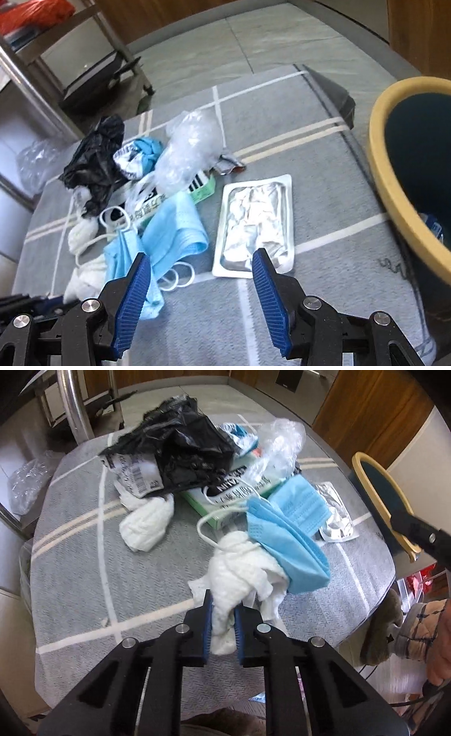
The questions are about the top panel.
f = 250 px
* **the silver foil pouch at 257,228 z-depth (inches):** 7.9
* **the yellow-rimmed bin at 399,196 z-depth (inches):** 5.9
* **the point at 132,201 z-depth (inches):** 9.2
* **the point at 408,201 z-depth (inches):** 5.8
